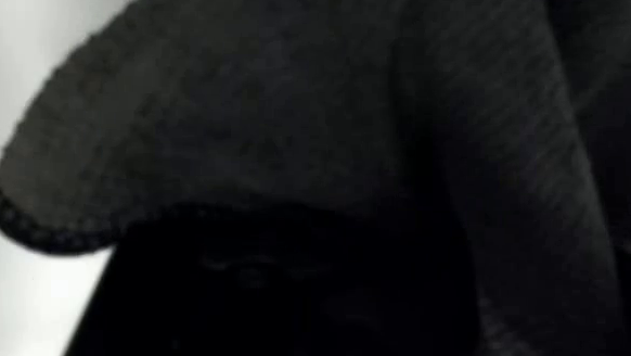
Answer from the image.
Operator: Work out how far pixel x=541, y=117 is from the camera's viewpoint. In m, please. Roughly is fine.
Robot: around 0.12 m
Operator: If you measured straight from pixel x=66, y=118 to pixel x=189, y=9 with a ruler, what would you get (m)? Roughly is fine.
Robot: around 0.02 m
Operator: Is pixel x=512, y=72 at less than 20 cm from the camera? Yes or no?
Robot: yes
